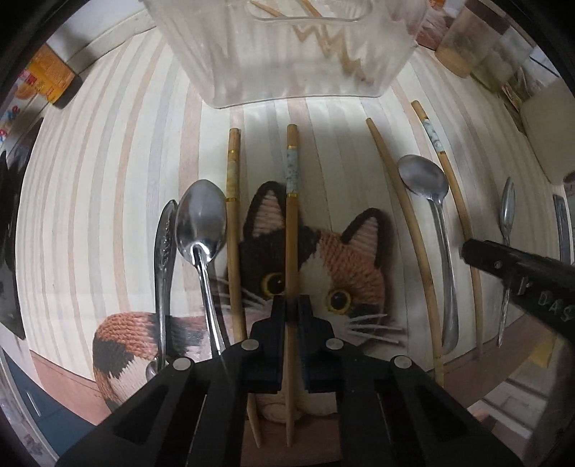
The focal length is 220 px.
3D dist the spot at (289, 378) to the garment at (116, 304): not found
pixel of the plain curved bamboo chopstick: (413, 222)
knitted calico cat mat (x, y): (320, 265)
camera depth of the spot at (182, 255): 12.6 centimetres
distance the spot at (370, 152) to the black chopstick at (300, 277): black chopstick not found
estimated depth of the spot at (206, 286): 12.5 centimetres
